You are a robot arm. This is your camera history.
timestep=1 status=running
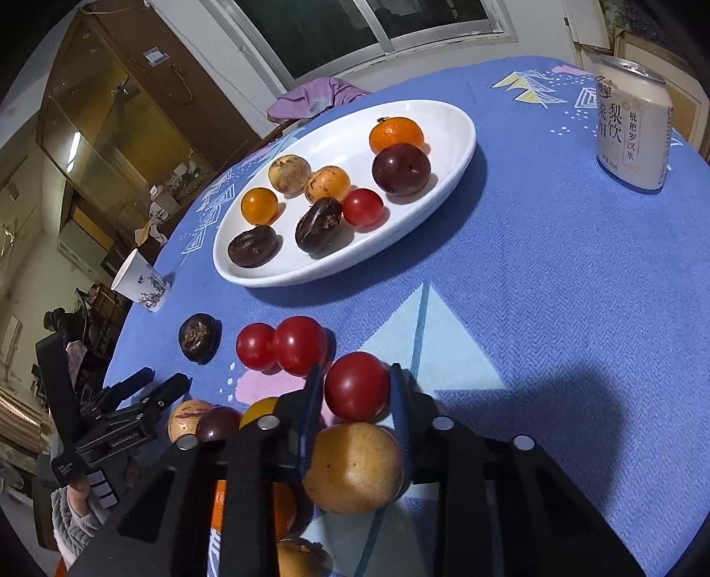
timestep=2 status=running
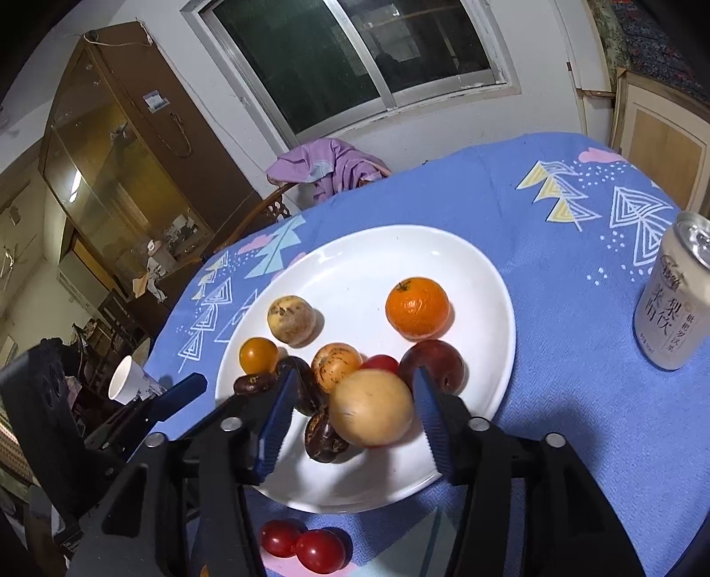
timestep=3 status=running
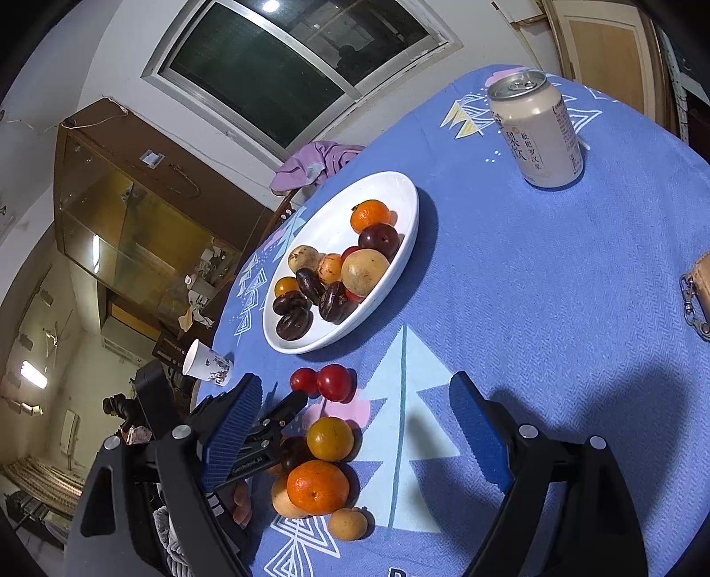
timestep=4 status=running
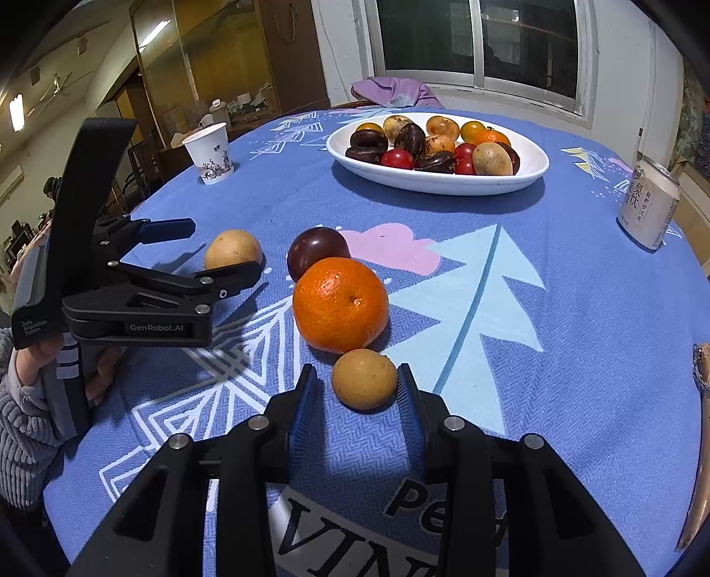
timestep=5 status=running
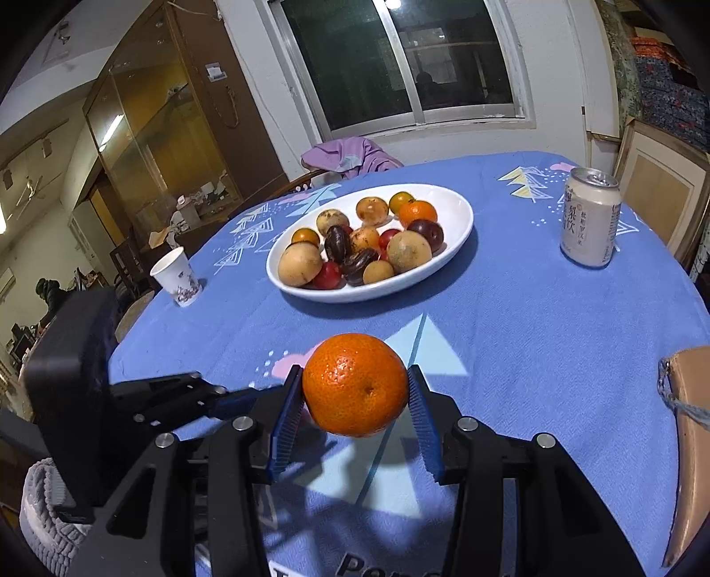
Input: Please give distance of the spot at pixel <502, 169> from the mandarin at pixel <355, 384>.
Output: 50.7 cm
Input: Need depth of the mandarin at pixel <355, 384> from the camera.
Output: 10.3 cm
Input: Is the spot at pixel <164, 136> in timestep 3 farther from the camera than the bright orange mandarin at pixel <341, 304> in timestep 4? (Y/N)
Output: Y
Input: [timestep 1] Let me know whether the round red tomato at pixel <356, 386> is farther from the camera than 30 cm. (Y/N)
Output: N
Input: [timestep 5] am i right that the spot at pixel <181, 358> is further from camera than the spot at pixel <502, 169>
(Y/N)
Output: N
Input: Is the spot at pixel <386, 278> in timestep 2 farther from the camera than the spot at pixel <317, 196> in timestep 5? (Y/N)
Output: N
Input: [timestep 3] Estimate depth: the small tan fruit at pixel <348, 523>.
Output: 14.4 cm
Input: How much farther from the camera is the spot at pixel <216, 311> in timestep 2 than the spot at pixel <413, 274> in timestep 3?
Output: 15.4 cm
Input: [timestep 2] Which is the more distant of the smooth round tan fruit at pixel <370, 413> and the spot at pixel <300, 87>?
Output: the spot at pixel <300, 87>
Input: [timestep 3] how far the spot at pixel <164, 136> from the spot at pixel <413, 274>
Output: 166.4 cm
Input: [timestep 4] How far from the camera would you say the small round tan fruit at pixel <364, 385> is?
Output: 11.0 cm
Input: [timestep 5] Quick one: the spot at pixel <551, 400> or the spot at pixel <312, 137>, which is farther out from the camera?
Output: the spot at pixel <312, 137>
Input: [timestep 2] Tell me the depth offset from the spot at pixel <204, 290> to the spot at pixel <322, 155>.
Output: 39.6 cm
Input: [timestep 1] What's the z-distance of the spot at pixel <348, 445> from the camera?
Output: 9.4 cm
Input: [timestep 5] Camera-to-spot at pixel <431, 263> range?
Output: 22.7 cm
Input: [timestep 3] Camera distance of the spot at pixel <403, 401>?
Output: 19.5 cm
